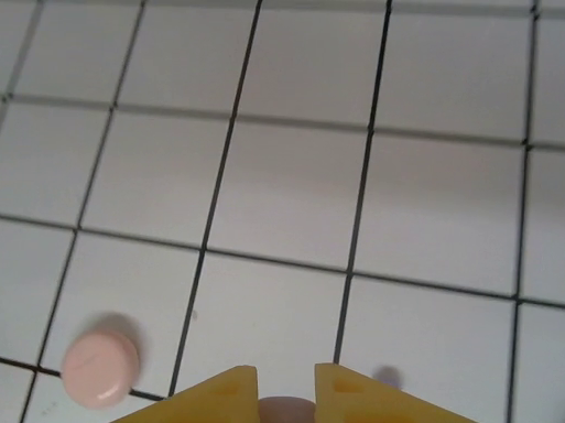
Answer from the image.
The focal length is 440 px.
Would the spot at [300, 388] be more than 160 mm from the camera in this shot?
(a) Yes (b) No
a
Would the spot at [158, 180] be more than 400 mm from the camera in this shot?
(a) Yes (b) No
b
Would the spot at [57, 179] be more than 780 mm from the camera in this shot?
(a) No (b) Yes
a
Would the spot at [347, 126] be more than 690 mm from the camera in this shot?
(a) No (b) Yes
a
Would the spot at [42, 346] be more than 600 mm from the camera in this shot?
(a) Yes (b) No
b
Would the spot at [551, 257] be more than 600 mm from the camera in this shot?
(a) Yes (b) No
b
